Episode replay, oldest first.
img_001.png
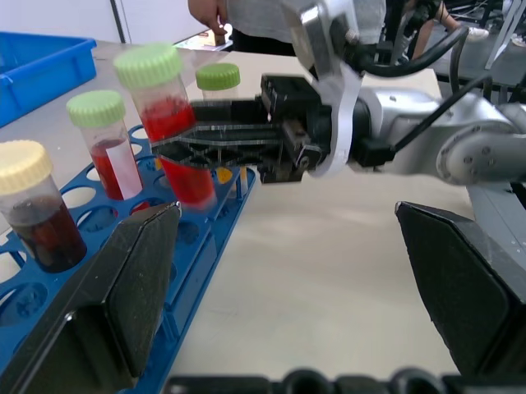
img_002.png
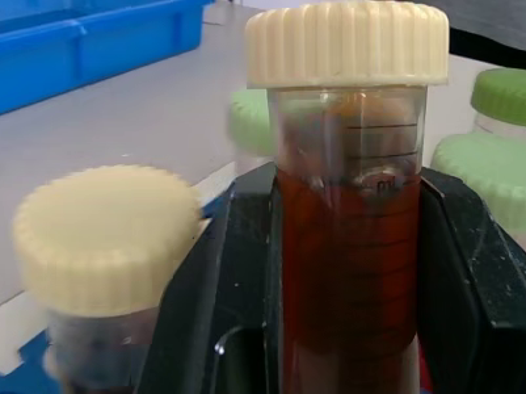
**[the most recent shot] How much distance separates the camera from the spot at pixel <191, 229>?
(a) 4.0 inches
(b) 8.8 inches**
(a)

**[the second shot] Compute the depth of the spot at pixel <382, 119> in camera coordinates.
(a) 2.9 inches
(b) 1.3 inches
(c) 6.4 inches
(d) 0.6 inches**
(a)

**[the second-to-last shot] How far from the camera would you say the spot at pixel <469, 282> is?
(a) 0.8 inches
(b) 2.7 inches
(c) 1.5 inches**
(b)

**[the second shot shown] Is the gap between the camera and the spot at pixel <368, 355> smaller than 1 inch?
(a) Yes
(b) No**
(b)

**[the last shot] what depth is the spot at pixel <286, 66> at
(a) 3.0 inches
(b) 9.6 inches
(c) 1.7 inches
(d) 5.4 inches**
(a)

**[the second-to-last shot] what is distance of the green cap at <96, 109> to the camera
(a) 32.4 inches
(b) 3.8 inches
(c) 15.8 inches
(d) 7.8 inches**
(d)

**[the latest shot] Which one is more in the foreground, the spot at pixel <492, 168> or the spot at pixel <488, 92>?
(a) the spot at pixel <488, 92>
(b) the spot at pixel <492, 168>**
(b)

